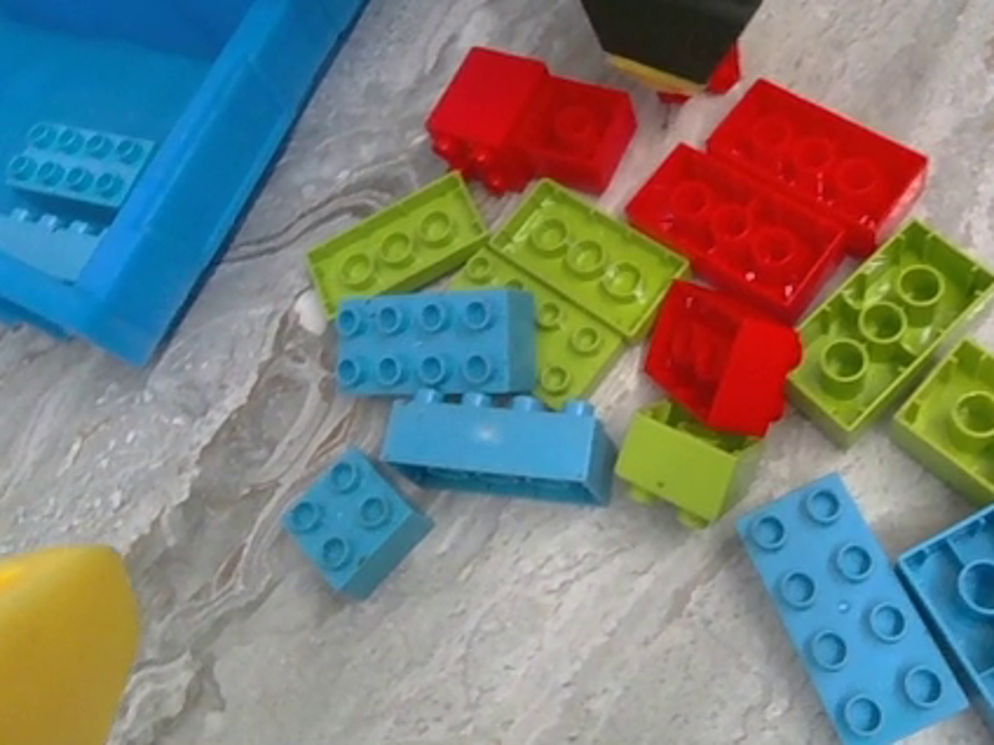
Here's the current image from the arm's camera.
(1) Which sits closer to the frame's left border: the small light blue brick at (352, 523) or the green brick at (981, 427)?
(1) the green brick
(2) the small light blue brick
Solution: 2
(2) Suppose the small light blue brick at (352, 523) is to be moved into the green brick at (981, 427)'s column of the photo. Is the needed shift toward the left?
(1) no
(2) yes
Solution: 1
